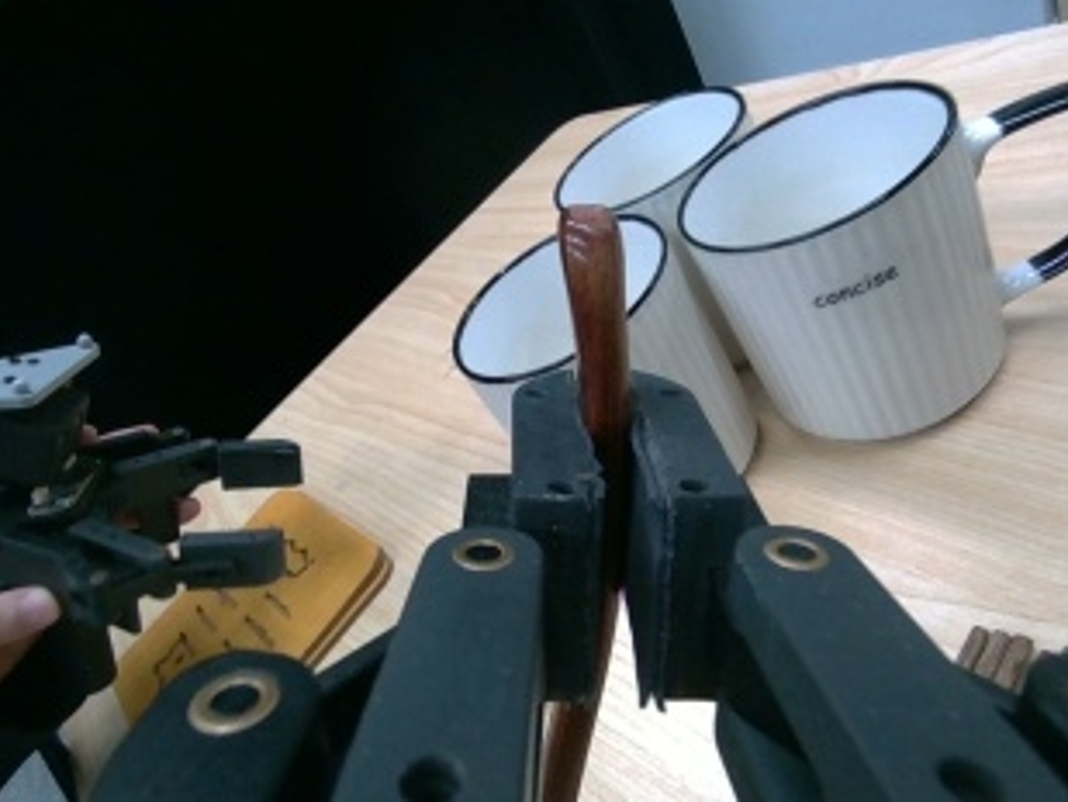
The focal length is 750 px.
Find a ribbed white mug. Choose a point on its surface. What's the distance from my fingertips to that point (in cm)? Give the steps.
Where the fingertips would meet: at (592, 431), depth ≈ 11.2 cm
Ribbed white mug: at (845, 240), depth ≈ 20.9 cm
Ahead = object depth - fingertip depth = 20.9 - 11.2 = 9.7 cm
Right of the fingertips ≈ 7.8 cm
Down from the fingertips ≈ -4.8 cm
Distance = √(ahead² + right² + down²) = √(9.7² + 7.8² + (-4.8)²) = 13.3 cm
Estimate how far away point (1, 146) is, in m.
1.057
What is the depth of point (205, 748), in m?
0.050
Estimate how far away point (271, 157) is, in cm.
130.6
